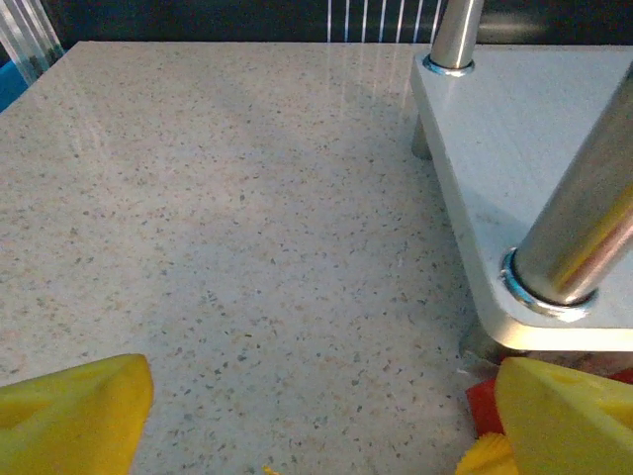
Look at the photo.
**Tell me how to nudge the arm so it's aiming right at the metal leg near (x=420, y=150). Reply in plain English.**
That's 2.7 inches to the right and 0.1 inches up.

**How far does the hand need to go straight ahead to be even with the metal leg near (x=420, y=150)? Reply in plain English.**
Roughly 8.2 inches.

